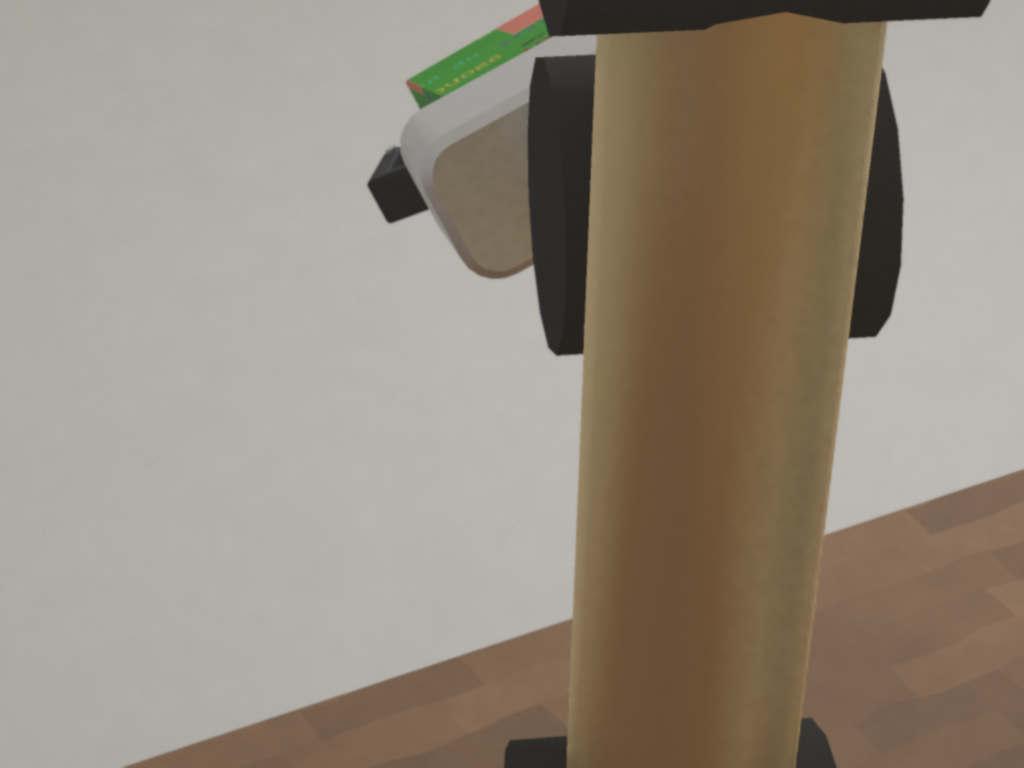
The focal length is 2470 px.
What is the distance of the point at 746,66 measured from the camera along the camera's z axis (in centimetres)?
54.8

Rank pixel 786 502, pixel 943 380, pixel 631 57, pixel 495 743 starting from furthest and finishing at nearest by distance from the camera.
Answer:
pixel 943 380, pixel 495 743, pixel 786 502, pixel 631 57

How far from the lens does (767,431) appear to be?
0.614 meters

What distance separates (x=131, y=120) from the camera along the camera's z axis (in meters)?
2.816

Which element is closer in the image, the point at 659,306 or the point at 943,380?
the point at 659,306

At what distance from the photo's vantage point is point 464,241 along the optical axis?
82.9cm

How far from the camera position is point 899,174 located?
685mm

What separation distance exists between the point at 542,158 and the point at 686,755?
0.581 ft

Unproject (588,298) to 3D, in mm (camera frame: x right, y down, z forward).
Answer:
(19, -22, 626)

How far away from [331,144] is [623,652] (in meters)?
2.142

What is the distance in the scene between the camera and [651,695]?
672mm

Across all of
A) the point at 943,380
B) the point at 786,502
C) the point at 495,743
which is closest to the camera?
the point at 786,502

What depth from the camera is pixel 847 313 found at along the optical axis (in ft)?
2.023

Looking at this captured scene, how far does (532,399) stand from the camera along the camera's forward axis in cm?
234.0

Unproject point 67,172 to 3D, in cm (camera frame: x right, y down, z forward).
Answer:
(-48.9, -23.3, 271.1)

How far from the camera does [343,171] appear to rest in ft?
8.913

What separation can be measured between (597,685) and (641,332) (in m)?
0.128

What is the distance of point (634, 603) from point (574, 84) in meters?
0.147

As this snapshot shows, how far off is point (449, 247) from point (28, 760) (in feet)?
2.800

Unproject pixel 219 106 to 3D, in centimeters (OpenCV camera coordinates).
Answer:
(-33.8, -32.0, 284.7)

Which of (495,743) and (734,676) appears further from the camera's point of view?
(495,743)

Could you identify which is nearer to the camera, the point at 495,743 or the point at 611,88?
the point at 611,88

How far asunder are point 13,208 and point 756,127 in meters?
2.171
